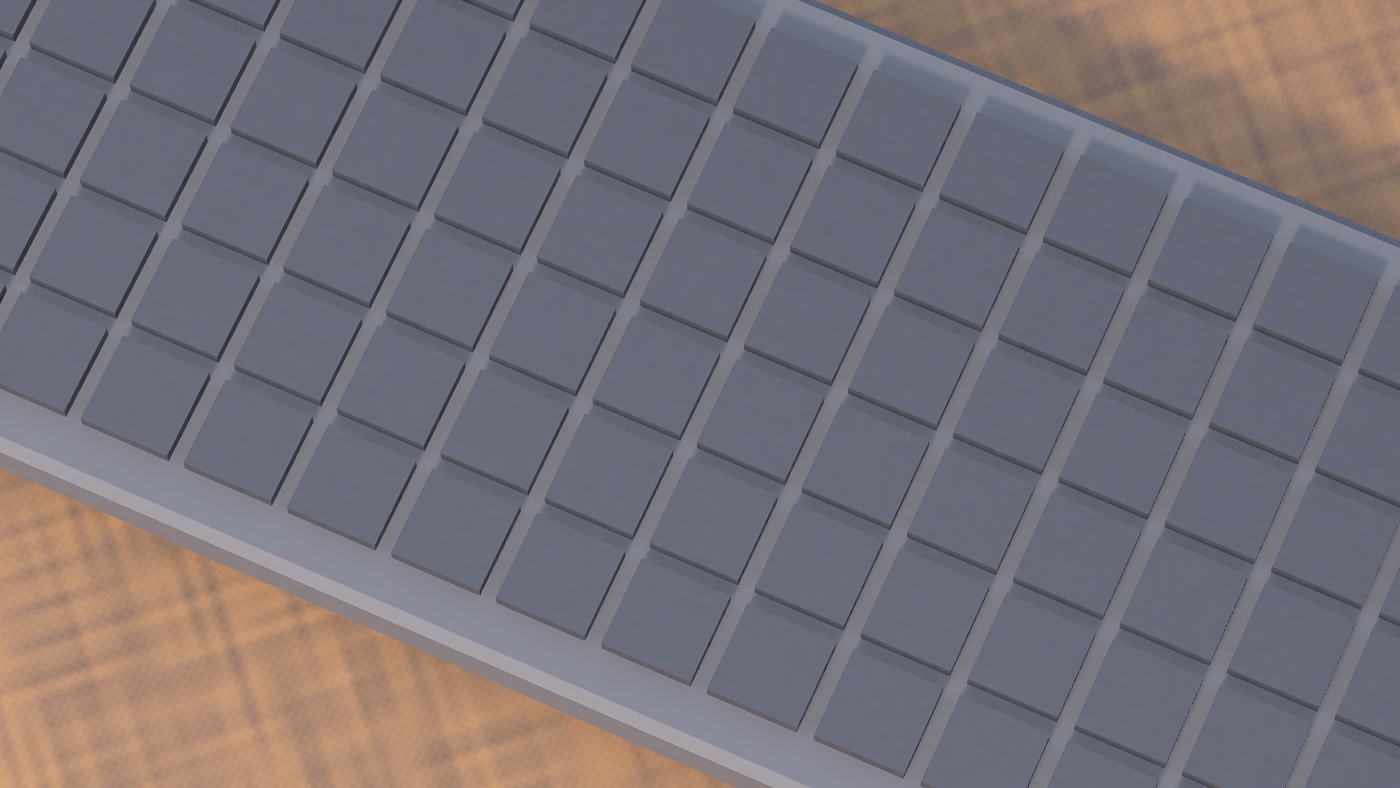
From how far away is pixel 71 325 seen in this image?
36.83 inches

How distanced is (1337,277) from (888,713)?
107 mm

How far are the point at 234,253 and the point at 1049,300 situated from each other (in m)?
0.137

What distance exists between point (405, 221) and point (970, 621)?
0.117 meters

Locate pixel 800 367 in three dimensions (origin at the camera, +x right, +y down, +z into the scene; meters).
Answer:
(0.017, -0.004, 0.932)

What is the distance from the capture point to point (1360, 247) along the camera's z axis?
942mm

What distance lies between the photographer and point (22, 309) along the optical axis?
36.87 inches

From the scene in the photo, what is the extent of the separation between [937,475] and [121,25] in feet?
0.523

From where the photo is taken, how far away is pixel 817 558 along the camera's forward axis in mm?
921

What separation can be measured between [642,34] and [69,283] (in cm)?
10.6

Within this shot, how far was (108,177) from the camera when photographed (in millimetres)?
944

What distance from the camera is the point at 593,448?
928 mm

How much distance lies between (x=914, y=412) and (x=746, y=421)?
28mm

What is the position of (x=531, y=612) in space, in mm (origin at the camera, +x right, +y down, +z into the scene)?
(-28, 36, 919)

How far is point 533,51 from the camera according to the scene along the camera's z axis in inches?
37.44

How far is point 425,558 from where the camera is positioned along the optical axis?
92.2 cm

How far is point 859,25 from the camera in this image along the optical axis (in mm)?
955

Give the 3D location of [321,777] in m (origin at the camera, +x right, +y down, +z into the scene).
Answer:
(-0.063, 0.063, 0.927)
